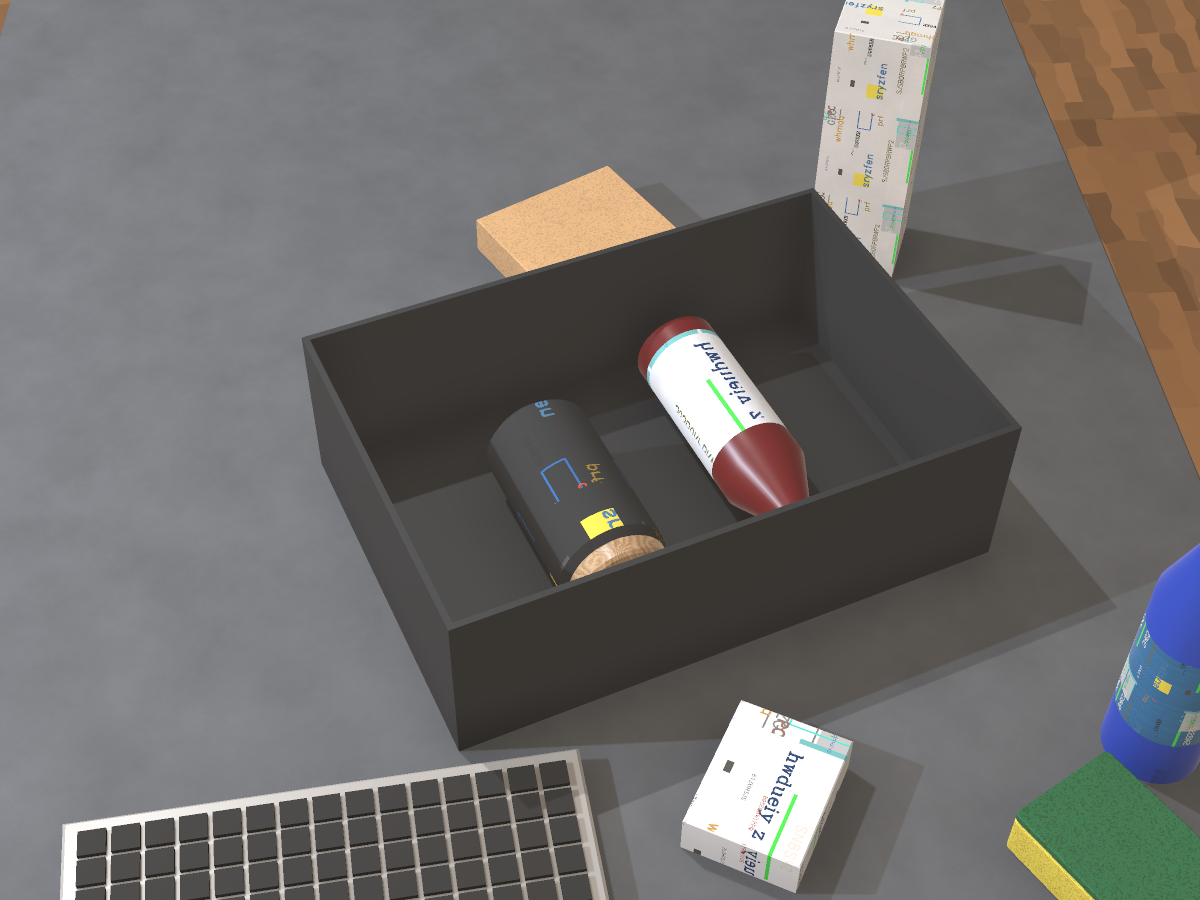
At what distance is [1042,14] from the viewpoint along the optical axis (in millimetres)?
3122

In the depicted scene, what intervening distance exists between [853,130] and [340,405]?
43.9 cm

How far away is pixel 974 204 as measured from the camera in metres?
1.41

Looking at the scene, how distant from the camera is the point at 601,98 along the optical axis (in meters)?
1.50

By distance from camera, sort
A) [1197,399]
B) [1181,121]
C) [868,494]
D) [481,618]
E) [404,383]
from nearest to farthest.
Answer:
1. [481,618]
2. [868,494]
3. [404,383]
4. [1197,399]
5. [1181,121]

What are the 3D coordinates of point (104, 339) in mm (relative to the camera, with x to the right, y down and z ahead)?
(-370, -82, 1287)

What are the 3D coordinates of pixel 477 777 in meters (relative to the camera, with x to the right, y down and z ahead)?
(-0.072, 0.192, 1.010)

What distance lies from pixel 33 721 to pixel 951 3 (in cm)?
105.1

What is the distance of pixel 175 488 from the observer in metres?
1.19

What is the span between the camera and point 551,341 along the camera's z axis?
121.2 centimetres

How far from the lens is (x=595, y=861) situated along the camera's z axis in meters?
0.98

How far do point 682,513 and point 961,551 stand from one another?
0.19 metres

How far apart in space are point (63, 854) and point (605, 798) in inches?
12.25

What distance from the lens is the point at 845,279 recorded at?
1215mm

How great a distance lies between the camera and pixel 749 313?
1.28 m

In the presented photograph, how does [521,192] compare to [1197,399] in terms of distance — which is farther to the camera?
[1197,399]

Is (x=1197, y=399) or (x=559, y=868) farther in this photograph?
(x=1197, y=399)
